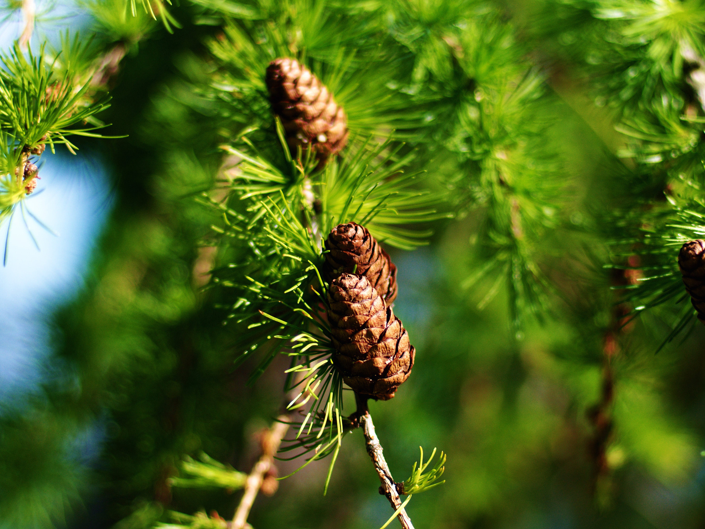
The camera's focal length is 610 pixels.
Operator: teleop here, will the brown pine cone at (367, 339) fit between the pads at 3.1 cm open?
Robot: Yes
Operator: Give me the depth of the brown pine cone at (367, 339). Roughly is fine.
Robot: ~14 cm
